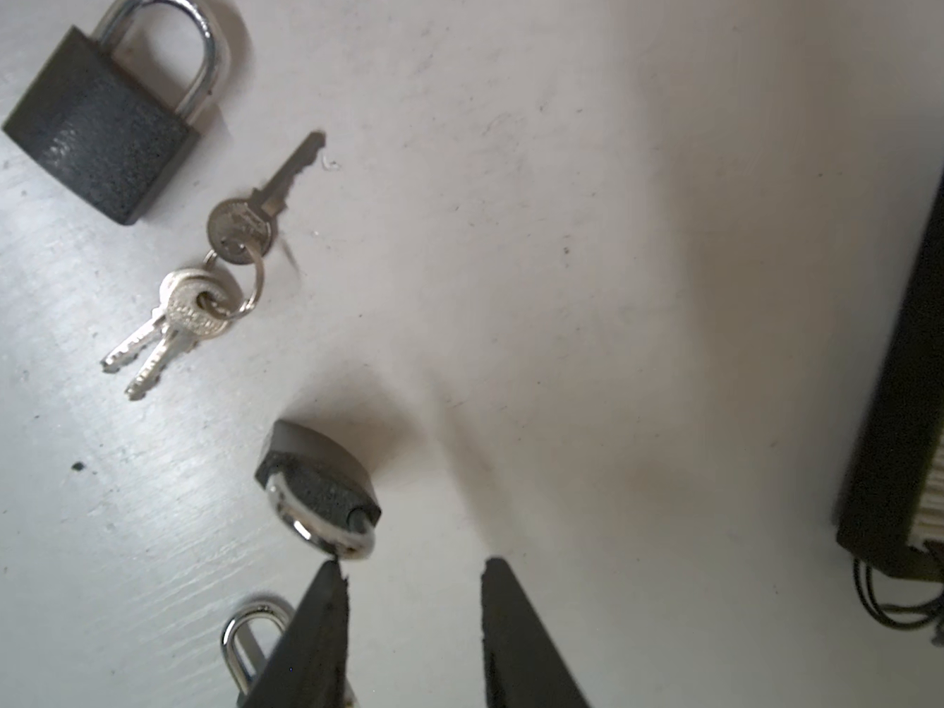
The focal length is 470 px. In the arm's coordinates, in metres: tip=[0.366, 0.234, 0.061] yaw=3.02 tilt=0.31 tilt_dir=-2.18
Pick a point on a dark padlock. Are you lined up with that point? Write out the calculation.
Dark padlock: at (96, 128)
Spot straight below the gripper: (385, 459)
Error right in the picture ≈ -0.067 m
Error up in the picture ≈ 0.086 m
Picture right, in the arm's axes = (cos(yaw), sin(yaw)) = (cos(3.02), sin(3.02)) = (-0.993, 0.121)
Picture up, in the arm's axes = (-sin(yaw), cos(yaw)) = (-0.121, -0.993)
Move = error right · picture right + error up · picture up = -0.067 · (-0.993, 0.121) + 0.086 · (-0.121, -0.993) = (0.056, -0.094) m
Target = tip + move = (0.366, 0.234) + (0.056, -0.094) = (0.422, 0.140) m
Distance to move = √(0.056² + (-0.094)²) = 0.109 m
Lined up (within 0.02 m)? 0.109 ≥ 0.02, so no
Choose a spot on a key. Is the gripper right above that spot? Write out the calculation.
Key: at (241, 223)
Spot straight below the gripper: (385, 459)
Error right in the picture ≈ -0.037 m
Error up in the picture ≈ 0.066 m
Picture right, in the arm's axes = (cos(yaw), sin(yaw)) = (cos(3.02), sin(3.02)) = (-0.993, 0.121)
Picture up, in the arm's axes = (-sin(yaw), cos(yaw)) = (-0.121, -0.993)
Move = error right · picture right + error up · picture up = -0.037 · (-0.993, 0.121) + 0.066 · (-0.121, -0.993) = (0.029, -0.070) m
Target = tip + move = (0.366, 0.234) + (0.029, -0.070) = (0.395, 0.164) m
Distance to move = √(0.029² + (-0.070)²) = 0.076 m
Lined up (within 0.02 m)? 0.076 ≥ 0.02, so no
